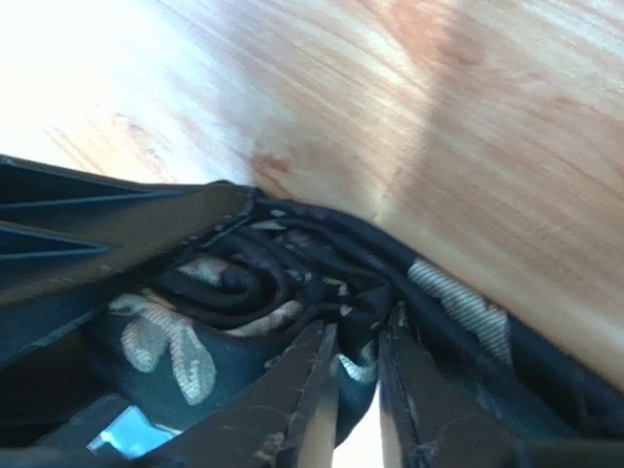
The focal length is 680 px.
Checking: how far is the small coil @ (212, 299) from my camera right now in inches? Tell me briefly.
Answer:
About 6.0 inches from the camera.
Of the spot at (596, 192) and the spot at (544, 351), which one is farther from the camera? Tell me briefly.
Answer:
It's the spot at (544, 351).
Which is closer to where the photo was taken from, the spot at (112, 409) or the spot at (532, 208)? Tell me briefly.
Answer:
The spot at (532, 208), I think.
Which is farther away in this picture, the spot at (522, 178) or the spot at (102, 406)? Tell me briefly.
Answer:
The more distant is the spot at (102, 406).
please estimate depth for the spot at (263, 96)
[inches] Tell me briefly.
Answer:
About 6.2 inches.
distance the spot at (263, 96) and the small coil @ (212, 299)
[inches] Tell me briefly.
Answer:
1.9 inches or so.
